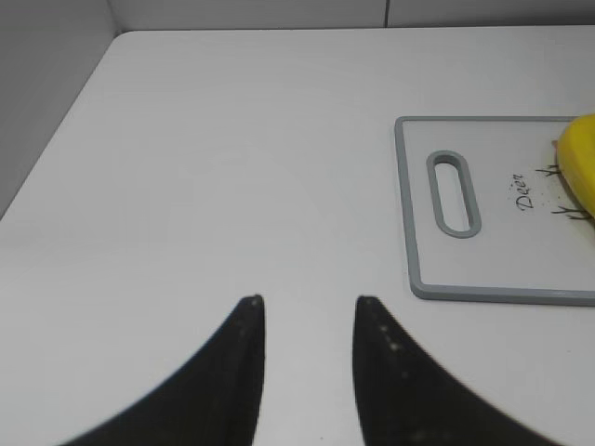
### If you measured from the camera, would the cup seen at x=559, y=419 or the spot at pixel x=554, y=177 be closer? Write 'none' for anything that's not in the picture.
none

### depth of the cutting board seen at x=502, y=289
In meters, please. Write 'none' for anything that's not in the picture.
~0.364 m

